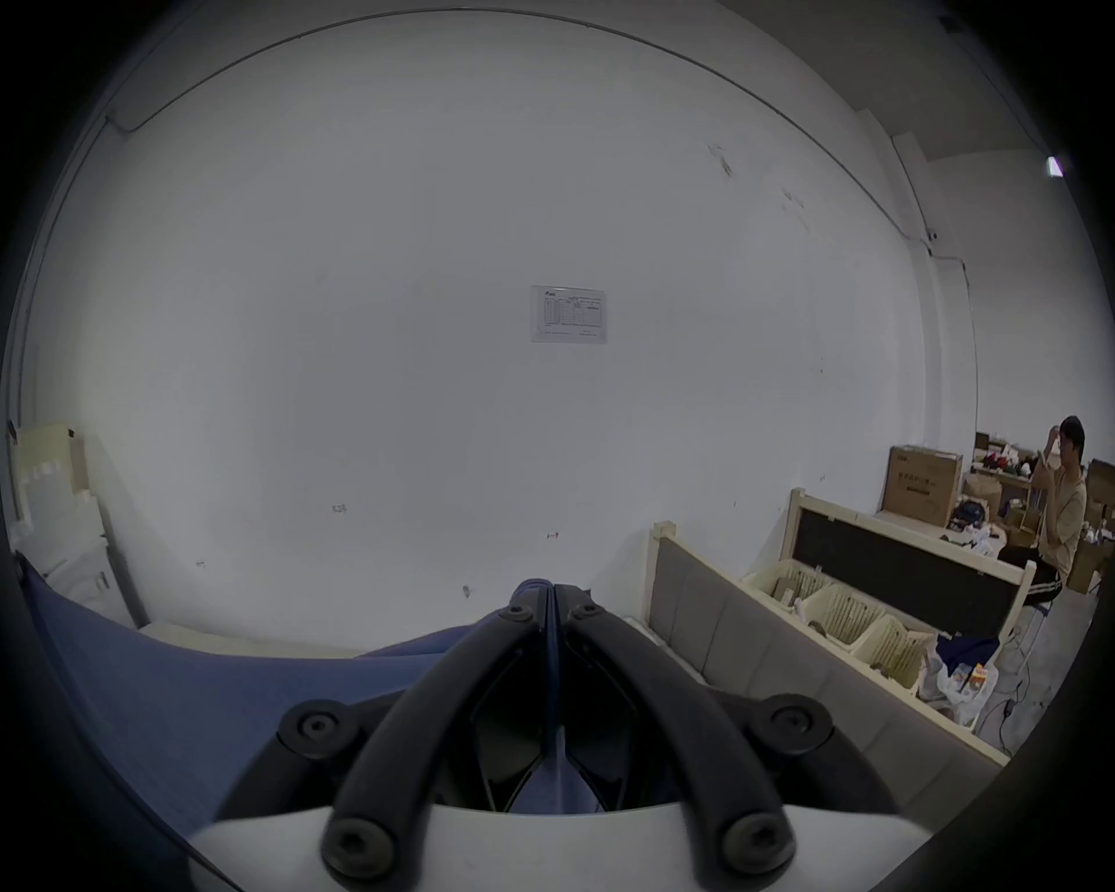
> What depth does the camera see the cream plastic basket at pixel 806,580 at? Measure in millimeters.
About 1154 mm.
